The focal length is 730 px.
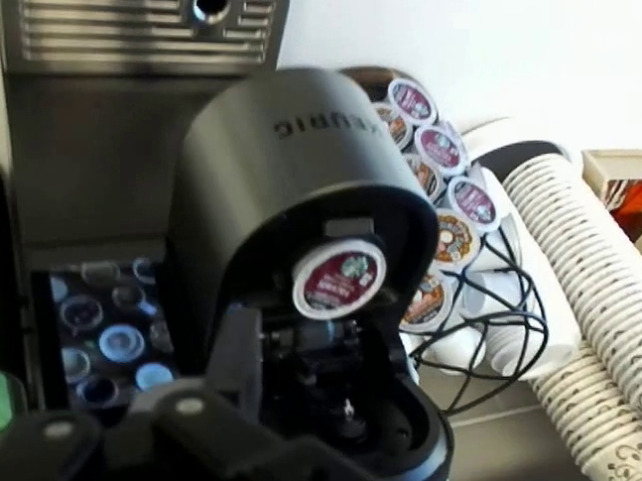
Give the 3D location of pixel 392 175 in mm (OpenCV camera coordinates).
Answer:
(33, -31, 343)

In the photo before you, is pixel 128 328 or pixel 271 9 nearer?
pixel 128 328

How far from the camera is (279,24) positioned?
1.815 feet

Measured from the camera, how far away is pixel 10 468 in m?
0.098

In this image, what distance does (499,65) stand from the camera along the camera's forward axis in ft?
2.384

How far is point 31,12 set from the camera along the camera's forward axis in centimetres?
48.1

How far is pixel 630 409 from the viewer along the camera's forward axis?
0.703m

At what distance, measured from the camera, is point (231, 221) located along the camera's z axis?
1.111 feet

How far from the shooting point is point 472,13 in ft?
2.182

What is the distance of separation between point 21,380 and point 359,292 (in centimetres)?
25.0

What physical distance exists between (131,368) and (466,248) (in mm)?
264

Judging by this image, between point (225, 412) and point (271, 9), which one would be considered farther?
point (271, 9)

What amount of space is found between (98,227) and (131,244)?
2.3cm

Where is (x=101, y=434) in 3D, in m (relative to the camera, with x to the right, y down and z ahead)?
(-0.033, 0.029, 0.108)

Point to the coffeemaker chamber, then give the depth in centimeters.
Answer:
[405,249], 39.1 centimeters

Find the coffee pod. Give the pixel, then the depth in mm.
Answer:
[339,279], 363 mm

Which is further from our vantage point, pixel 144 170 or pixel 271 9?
pixel 271 9

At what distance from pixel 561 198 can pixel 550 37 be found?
171 mm

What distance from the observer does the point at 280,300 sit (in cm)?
37.9
